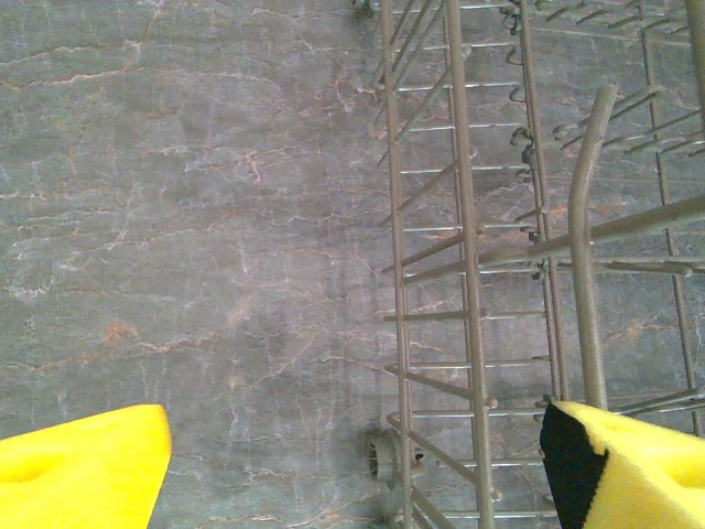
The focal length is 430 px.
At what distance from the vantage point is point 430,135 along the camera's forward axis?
33.5 cm

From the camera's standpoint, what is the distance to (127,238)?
28.2 cm

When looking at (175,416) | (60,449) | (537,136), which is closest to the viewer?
(60,449)

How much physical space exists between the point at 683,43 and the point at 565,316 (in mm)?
287

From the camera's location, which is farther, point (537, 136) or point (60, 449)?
point (537, 136)

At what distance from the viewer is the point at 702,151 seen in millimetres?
378

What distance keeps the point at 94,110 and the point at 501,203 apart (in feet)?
0.988

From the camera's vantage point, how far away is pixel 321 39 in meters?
0.330

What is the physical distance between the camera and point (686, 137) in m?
0.381

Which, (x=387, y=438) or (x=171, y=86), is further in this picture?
(x=171, y=86)

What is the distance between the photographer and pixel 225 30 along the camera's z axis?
0.316 meters

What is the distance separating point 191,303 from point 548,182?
11.32 inches

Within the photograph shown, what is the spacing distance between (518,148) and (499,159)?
21 millimetres

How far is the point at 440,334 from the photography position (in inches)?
12.29

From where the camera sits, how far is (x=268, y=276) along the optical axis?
296 mm

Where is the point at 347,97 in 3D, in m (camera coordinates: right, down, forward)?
(0.000, -0.127, 0.327)

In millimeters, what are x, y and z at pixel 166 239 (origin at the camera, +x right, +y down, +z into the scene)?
(-120, -17, 287)
